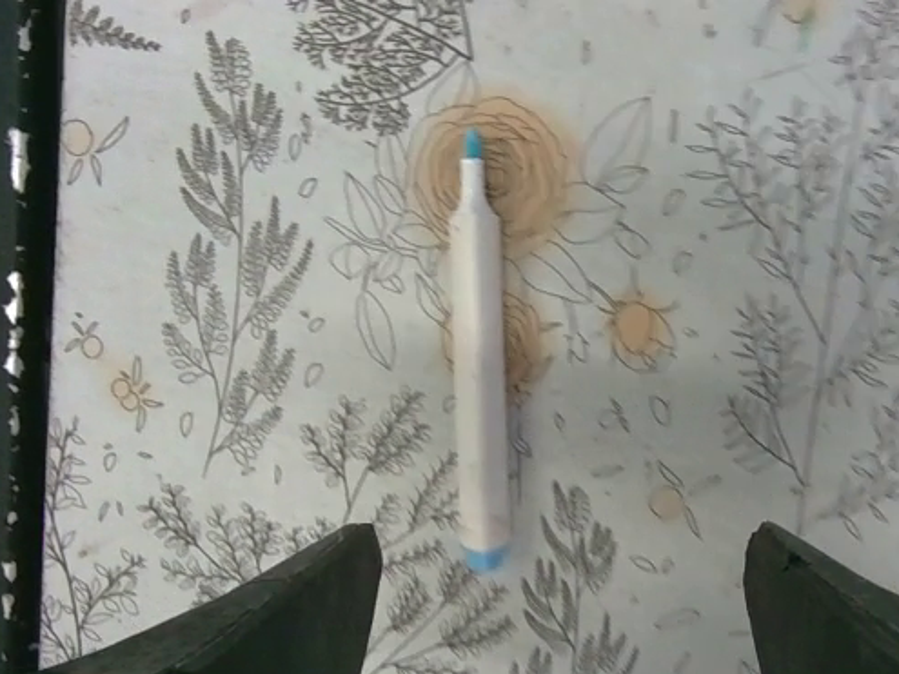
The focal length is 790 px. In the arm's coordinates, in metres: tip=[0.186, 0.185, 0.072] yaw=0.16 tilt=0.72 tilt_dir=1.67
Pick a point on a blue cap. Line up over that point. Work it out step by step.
Blue cap: at (482, 562)
Going straight down, the gripper lands at: (547, 473)
Gap right in the picture ≈ -0.018 m
Gap up in the picture ≈ -0.021 m
Picture right, in the arm's axes = (cos(yaw), sin(yaw)) = (cos(0.16), sin(0.16)) = (0.987, 0.159)
Picture up, in the arm's axes = (-sin(yaw), cos(yaw)) = (-0.159, 0.987)
Move = gap right * picture right + gap up * picture up = -0.018 * (0.987, 0.159) + (-0.021) * (-0.159, 0.987) = (-0.014, -0.024) m
New position = tip + move = (0.186, 0.185) + (-0.014, -0.024) = (0.172, 0.161) m
Length of the move = sqrt((-0.014)^2 + (-0.024)^2) = 0.028 m
Lined up to begin with (within 0.02 m)? 0.028 >= 0.02, so no
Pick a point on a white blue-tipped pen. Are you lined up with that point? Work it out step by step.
White blue-tipped pen: at (476, 226)
Going straight down, the gripper lands at: (547, 473)
Gap right in the picture ≈ -0.017 m
Gap up in the picture ≈ 0.065 m
Picture right, in the arm's axes = (cos(yaw), sin(yaw)) = (cos(0.16), sin(0.16)) = (0.987, 0.159)
Picture up, in the arm's axes = (-sin(yaw), cos(yaw)) = (-0.159, 0.987)
Move = gap right * picture right + gap up * picture up = -0.017 * (0.987, 0.159) + 0.065 * (-0.159, 0.987) = (-0.027, 0.061) m
New position = tip + move = (0.186, 0.185) + (-0.027, 0.061) = (0.159, 0.246) m
Length of the move = sqrt((-0.027)^2 + 0.061^2) = 0.067 m
Lined up (within 0.02 m)? 0.067 >= 0.02, so no
